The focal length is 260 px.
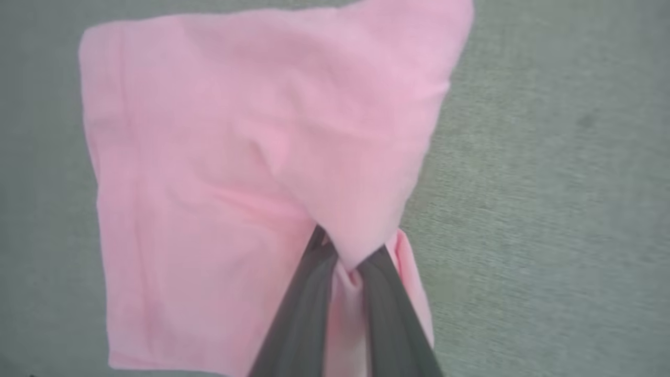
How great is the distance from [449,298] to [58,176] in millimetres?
278

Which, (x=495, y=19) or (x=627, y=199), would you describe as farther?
(x=495, y=19)

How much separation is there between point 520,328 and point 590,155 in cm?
10.2

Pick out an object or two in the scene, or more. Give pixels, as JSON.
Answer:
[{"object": "garment", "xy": [236, 156]}]

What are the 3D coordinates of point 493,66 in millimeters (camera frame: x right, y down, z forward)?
(93, -72, 151)

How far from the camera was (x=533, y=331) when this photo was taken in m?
0.131

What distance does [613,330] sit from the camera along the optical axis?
0.127 metres

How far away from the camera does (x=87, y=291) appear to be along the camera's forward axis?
0.173 metres

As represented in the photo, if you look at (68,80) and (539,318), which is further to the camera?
(68,80)

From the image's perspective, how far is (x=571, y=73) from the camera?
0.480ft

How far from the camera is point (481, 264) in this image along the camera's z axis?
137 millimetres

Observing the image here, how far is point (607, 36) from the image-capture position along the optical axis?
0.487 ft

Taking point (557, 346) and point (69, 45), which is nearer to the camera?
point (557, 346)

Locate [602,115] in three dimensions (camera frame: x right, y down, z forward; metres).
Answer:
(0.151, -0.041, 0.141)

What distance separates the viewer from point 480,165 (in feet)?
0.471

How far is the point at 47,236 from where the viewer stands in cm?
18.1

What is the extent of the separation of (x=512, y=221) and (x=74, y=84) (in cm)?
31.7

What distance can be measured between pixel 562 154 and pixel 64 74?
1.153ft
